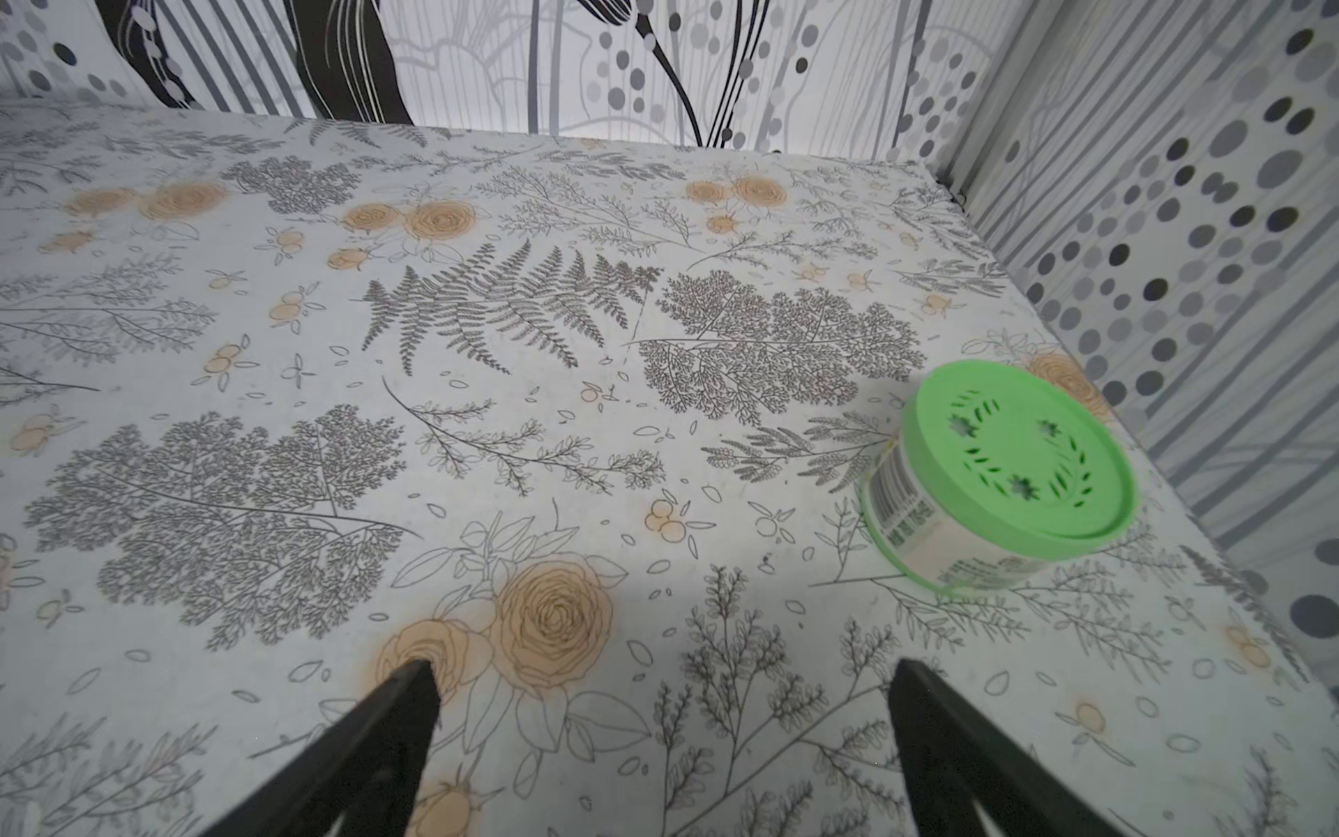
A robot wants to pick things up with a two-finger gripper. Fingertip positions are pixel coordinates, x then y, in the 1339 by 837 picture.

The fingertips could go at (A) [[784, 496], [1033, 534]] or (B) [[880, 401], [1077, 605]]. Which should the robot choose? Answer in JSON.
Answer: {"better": "B", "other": "finger_hits_object"}

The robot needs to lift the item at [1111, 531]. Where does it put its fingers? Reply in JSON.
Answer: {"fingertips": [[872, 405], [1084, 598]]}

